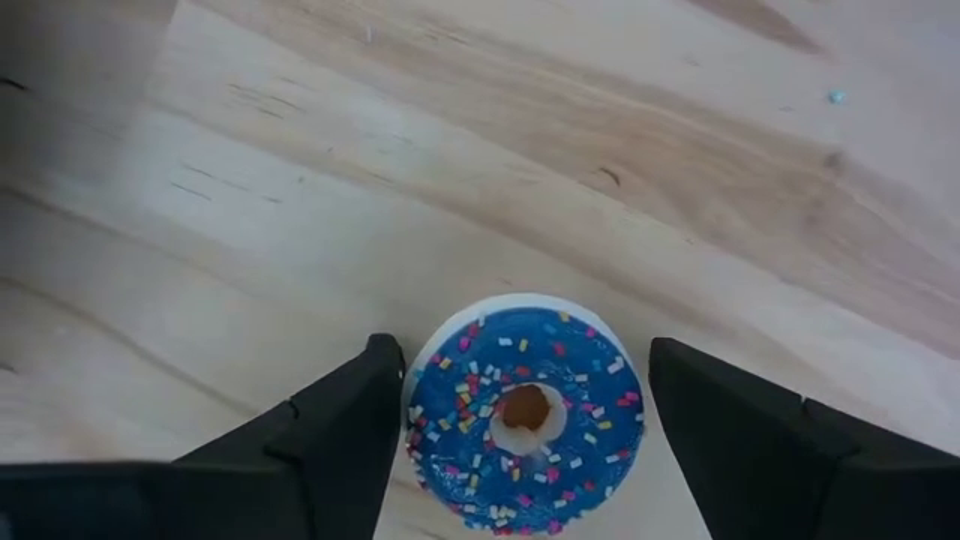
Is the blue mini donut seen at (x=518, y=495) positioned less than 20 millimetres from the arm's fingertips? Answer yes or no.
no
